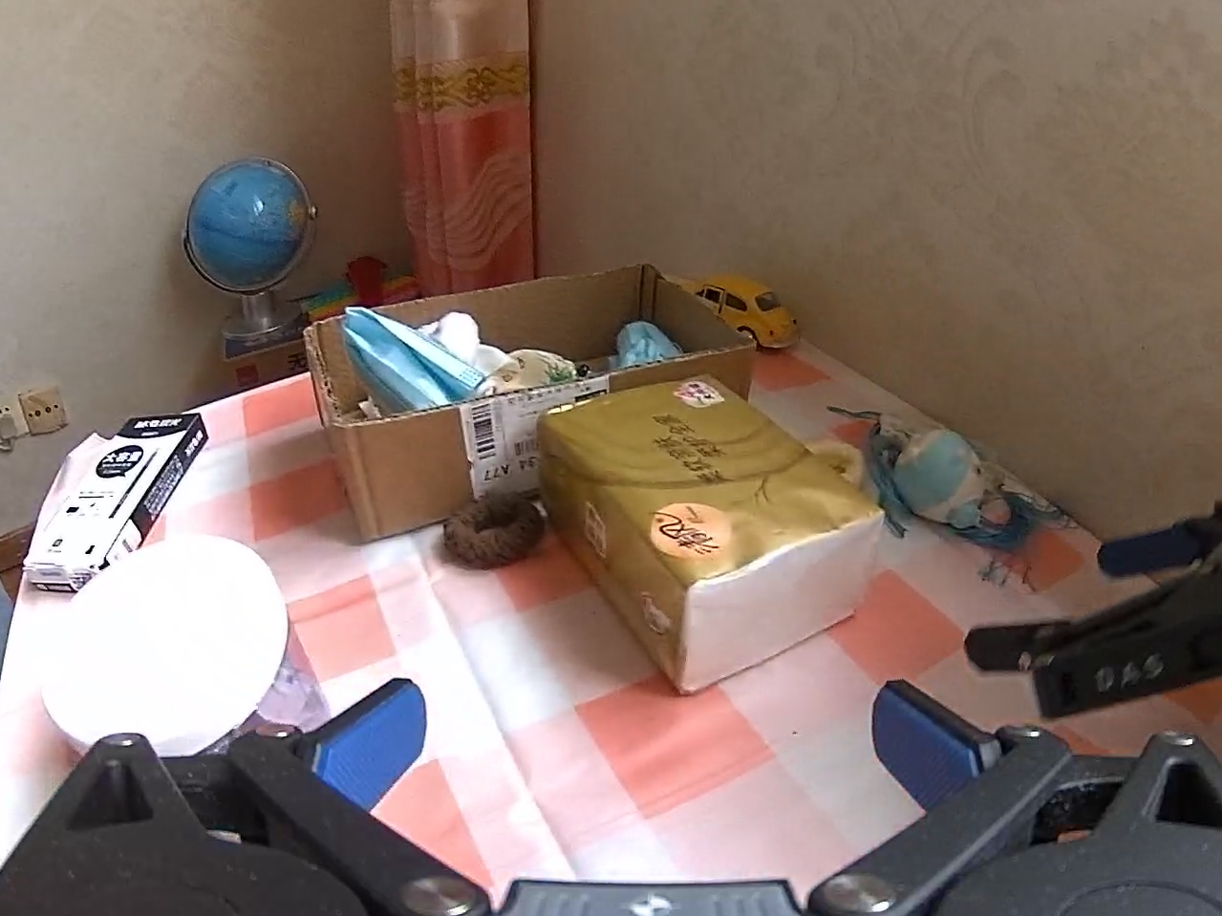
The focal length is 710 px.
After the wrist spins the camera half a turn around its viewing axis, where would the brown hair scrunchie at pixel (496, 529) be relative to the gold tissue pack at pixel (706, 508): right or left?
Right
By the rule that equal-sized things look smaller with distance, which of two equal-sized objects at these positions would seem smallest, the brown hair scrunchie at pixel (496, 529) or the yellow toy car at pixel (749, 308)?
The yellow toy car
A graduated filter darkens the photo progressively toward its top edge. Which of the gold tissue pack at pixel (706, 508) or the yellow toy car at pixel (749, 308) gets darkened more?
The yellow toy car
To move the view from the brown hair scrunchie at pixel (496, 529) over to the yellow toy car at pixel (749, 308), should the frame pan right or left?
Right
